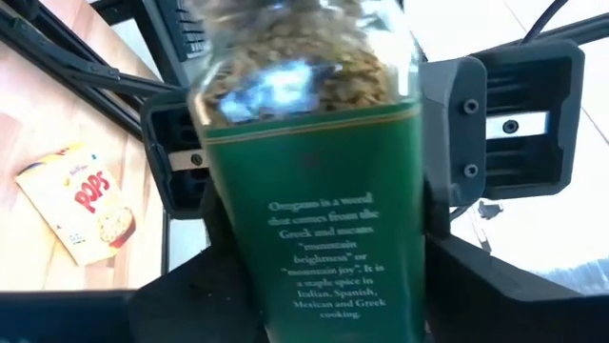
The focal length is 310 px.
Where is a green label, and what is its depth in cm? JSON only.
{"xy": [318, 174], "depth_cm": 6.1}
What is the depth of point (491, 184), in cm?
13.3
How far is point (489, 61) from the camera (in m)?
0.12
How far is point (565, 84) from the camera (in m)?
0.12
